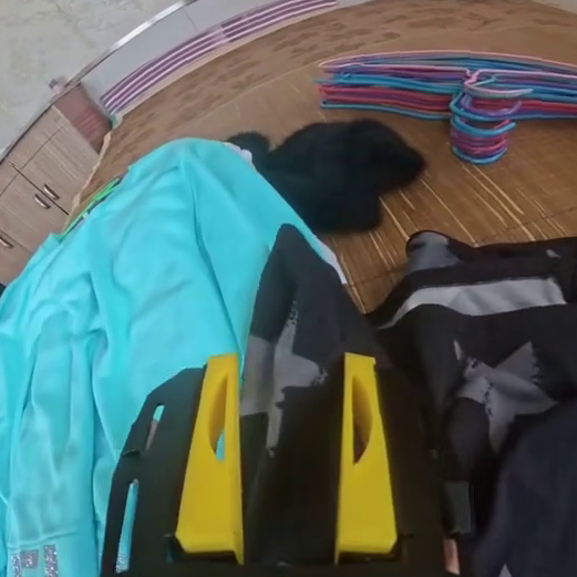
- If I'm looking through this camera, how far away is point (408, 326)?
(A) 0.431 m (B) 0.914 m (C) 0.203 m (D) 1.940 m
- C
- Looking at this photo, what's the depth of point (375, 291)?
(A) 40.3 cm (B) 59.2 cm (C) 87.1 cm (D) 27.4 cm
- D
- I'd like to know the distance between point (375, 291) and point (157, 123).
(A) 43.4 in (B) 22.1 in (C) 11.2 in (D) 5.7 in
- A
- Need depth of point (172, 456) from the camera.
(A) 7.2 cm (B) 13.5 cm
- A
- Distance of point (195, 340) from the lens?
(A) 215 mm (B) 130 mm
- A
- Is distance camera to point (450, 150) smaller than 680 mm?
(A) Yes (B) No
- A
